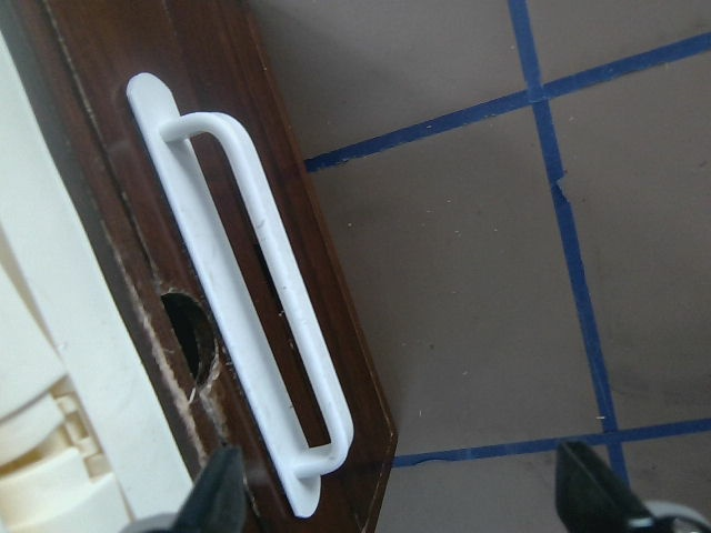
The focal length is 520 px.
what is distance of the point at (358, 230) to the camera
(A) 37.2cm (B) 56.9cm (C) 87.0cm
Answer: A
Find which of the point at (248, 181) and the point at (258, 319) lies farther from the camera.
(A) the point at (258, 319) (B) the point at (248, 181)
Answer: A
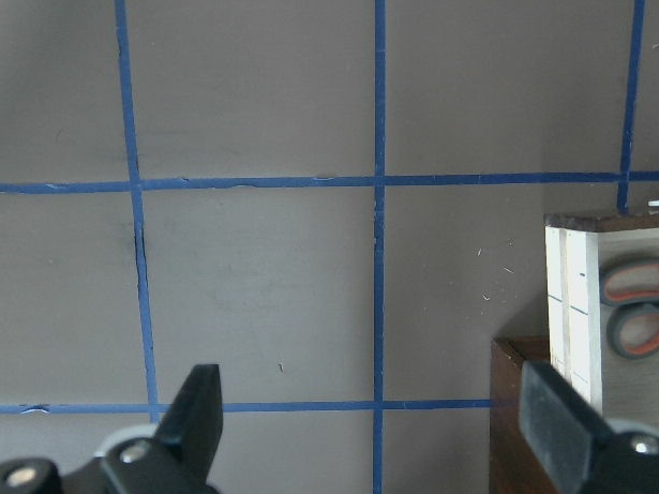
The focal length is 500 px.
what is distance of the point at (572, 278) to the camera
(A) 50.8cm (B) 72.9cm (C) 35.4cm
Answer: C
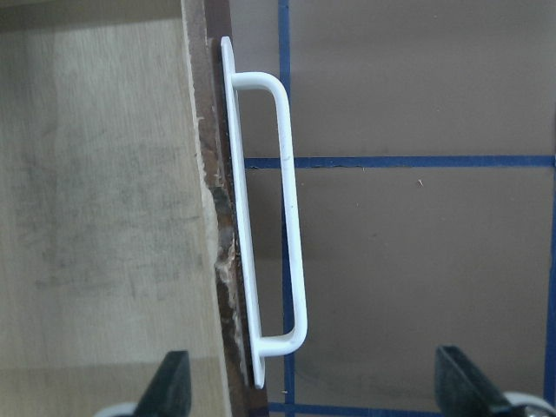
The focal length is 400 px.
what is distance of the point at (350, 353) to the camera
(A) 14.1cm (B) 8.5cm (C) 38.5cm (D) 23.3cm
Answer: C
